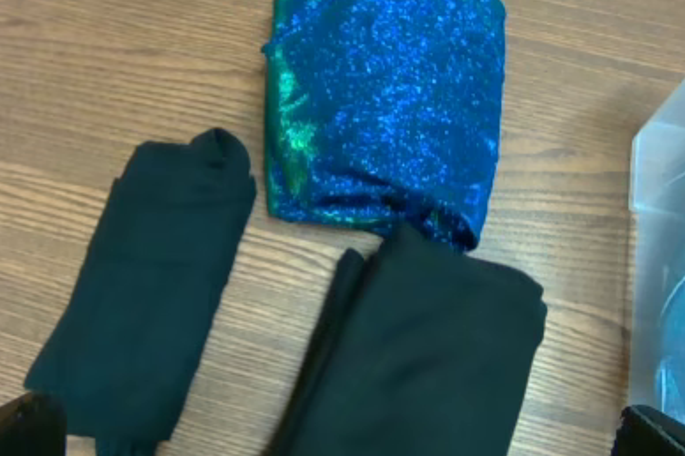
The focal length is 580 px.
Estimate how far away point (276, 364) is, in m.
0.380
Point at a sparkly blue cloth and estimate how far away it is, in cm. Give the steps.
Location: (383, 50)
Opposite edges: (268, 89), (500, 106)
Span in pixels = √((500 − 268)² + (106 − 89)²) = 233 px
Actual span ≈ 16.0 cm
Depth = focal length × actual span / span in pixels = 580 × 16.0 / 233 = 39.8 cm
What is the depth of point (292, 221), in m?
0.405
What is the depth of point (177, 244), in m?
0.372
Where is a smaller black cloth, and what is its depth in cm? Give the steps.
Location: (113, 368)
Opposite edges: (95, 437), (183, 145)
Span in pixels = √((183 − 95)² + (437 − 145)²) = 305 px
Actual span ≈ 18.9 cm
Depth = focal length × actual span / span in pixels = 580 × 18.9 / 305 = 35.9 cm
